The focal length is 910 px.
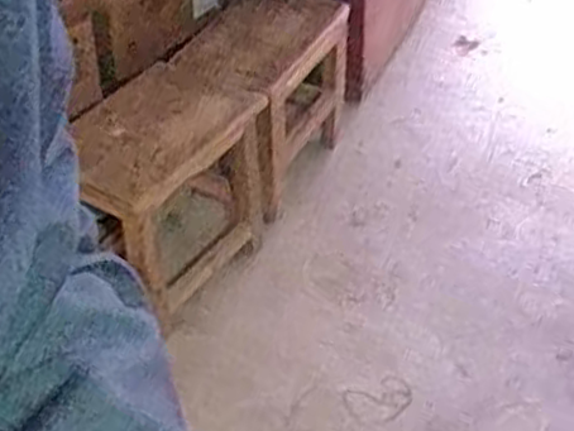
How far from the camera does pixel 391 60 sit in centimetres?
196.6

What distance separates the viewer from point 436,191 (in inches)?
60.24

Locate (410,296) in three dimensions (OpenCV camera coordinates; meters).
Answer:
(0.177, 0.116, 1.339)

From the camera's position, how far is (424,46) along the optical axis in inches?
75.66

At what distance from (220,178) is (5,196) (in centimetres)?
112.3

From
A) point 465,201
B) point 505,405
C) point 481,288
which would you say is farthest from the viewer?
point 465,201

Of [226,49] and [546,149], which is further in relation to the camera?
[546,149]

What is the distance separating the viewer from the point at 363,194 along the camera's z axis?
153.1 cm

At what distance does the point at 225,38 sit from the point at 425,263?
0.451 meters

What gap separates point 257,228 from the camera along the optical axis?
4.732ft

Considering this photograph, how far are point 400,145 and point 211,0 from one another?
42.3 cm

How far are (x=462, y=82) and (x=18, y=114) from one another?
1599 mm

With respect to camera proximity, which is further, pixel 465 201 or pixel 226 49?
pixel 465 201

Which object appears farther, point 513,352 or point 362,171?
point 362,171

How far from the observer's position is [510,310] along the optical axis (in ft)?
4.369

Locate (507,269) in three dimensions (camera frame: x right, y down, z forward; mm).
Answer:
(328, 80, 1389)

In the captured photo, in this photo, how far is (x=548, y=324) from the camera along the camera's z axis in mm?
1315

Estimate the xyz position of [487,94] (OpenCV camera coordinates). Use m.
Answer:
(0.371, -0.226, 1.707)

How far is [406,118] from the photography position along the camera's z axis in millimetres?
1698

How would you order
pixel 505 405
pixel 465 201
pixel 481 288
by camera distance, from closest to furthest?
pixel 505 405, pixel 481 288, pixel 465 201

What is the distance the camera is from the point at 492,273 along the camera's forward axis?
1378 mm

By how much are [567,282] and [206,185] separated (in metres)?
0.549

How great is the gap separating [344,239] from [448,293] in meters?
0.178
